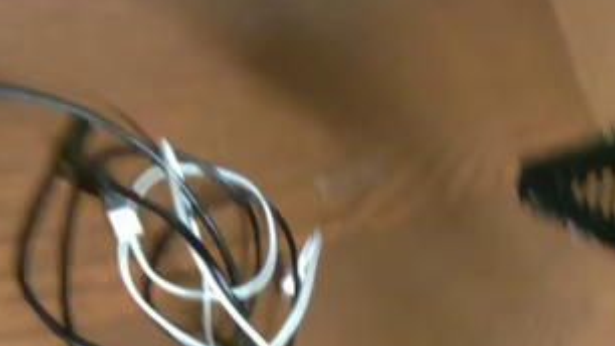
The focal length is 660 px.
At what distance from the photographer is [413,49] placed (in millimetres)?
625

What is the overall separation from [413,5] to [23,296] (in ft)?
1.535

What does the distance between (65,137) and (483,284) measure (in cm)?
39.4

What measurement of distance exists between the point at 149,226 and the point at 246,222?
7.1 cm

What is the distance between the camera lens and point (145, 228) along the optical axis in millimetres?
374

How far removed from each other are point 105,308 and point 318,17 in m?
0.304

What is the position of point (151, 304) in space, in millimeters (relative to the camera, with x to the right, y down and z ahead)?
(-88, 74, 362)

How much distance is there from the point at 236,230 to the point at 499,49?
45.2 cm

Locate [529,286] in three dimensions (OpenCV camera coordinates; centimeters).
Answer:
(21.9, 11.3, 64.6)

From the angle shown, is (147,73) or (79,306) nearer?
(79,306)

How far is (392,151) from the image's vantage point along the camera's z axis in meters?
0.556

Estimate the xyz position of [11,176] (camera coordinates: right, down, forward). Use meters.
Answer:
(-0.152, 0.002, 0.330)

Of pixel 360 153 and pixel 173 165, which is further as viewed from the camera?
pixel 360 153

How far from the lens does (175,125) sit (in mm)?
411

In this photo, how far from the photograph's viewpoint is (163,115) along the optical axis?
0.407 m

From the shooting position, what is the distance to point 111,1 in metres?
0.406

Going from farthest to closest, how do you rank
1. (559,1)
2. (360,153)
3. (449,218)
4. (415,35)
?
1. (559,1)
2. (415,35)
3. (449,218)
4. (360,153)

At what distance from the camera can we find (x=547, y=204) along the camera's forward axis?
0.247m

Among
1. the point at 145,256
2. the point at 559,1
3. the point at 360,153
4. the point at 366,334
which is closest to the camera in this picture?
the point at 145,256

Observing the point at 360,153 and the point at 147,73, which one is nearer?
the point at 147,73

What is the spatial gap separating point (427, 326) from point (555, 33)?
514 mm

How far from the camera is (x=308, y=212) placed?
46.8cm

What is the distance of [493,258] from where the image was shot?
615 millimetres
